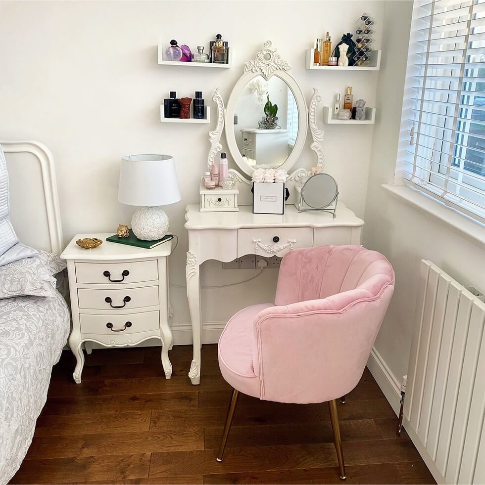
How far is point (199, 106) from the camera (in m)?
2.293
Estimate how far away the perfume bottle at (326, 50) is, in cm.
230.3
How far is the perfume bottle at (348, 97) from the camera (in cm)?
239.1
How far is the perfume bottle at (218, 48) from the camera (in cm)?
224.2
